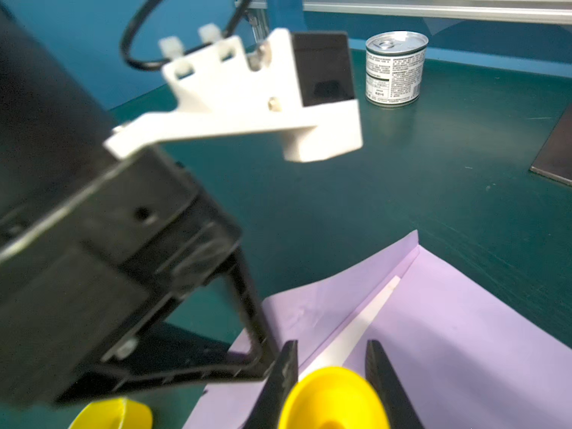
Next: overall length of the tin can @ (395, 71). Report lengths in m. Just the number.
0.103
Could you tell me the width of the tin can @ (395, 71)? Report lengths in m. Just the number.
0.073
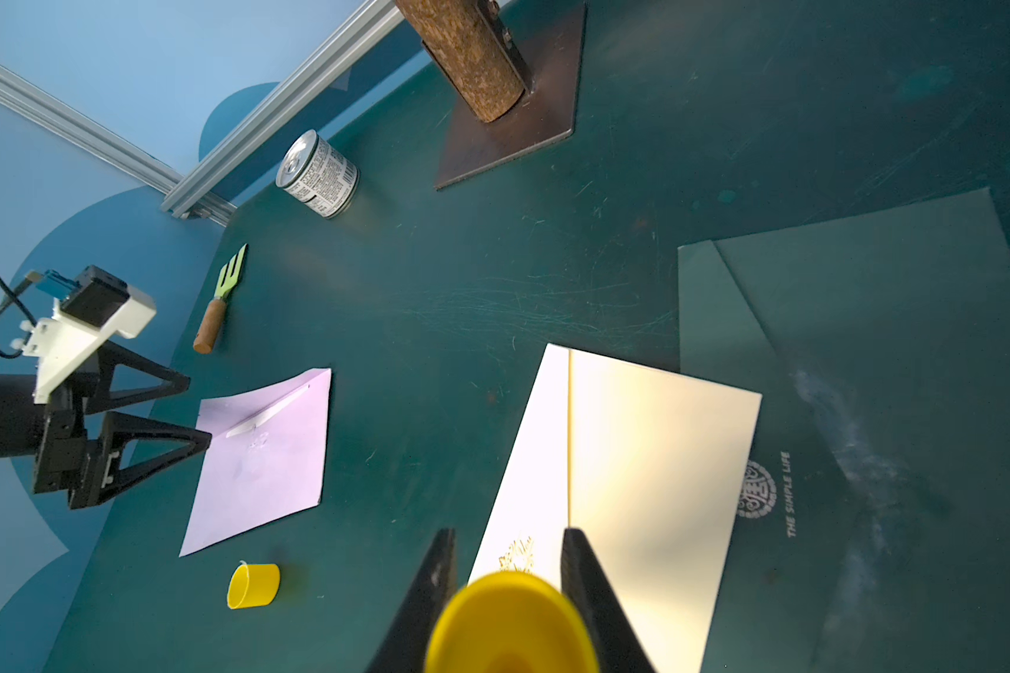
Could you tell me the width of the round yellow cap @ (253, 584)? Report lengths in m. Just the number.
0.037
